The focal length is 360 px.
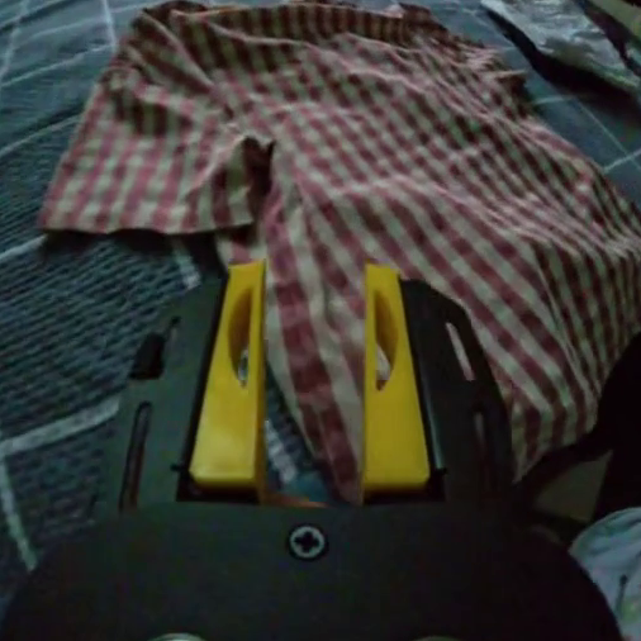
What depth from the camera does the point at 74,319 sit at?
26.4 cm

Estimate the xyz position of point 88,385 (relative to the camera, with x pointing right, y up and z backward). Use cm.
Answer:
(-18.3, -5.7, -24.7)

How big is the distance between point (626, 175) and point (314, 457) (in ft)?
2.420

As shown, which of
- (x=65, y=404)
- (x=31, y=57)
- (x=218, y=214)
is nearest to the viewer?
(x=65, y=404)

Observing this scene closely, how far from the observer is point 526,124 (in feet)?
1.512

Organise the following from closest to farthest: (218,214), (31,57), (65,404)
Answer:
1. (65,404)
2. (218,214)
3. (31,57)

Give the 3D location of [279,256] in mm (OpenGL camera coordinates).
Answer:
(-35, 54, -299)

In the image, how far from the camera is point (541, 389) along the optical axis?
0.957 ft

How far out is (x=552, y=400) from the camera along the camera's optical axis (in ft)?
0.958

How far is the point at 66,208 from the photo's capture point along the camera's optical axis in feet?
0.942

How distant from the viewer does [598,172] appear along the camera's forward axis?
0.400m

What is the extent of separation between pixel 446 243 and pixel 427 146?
154 millimetres

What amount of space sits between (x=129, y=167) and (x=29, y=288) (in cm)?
16.1

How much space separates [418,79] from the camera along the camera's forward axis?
0.447m

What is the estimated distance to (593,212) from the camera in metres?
0.392

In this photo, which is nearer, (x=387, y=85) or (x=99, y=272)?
(x=99, y=272)

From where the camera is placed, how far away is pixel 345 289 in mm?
309

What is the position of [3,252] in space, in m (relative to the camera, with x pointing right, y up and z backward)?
(-0.326, 0.056, -0.273)

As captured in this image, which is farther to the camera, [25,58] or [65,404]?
[25,58]

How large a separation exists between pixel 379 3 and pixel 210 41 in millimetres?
490

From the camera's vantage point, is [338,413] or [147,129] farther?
[147,129]

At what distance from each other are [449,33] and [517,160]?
0.363 meters

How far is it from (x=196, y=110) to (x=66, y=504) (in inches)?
16.63
